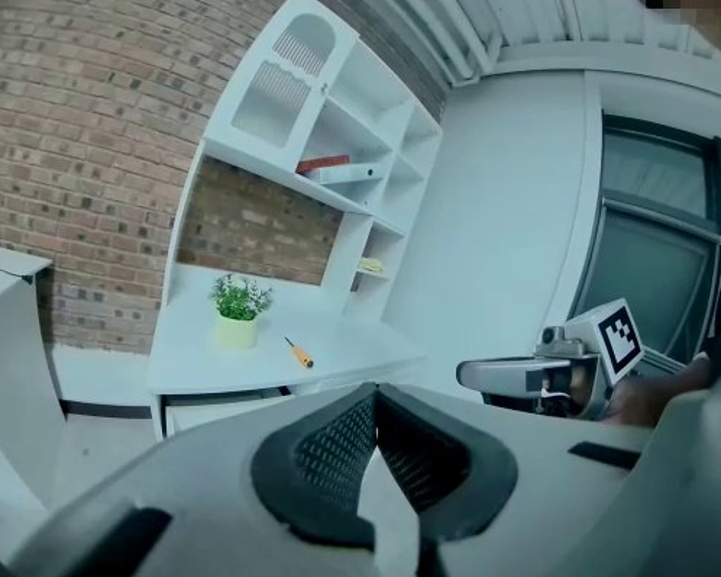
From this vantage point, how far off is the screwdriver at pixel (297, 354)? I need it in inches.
approx. 23.9 inches
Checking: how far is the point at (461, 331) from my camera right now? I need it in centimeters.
approx. 115.2 centimeters
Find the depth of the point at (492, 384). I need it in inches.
approx. 6.8 inches
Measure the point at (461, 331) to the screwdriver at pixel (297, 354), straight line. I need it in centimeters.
approx. 92.3 centimeters
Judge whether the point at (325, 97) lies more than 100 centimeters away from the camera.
no
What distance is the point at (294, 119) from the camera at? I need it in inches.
approx. 23.2 inches
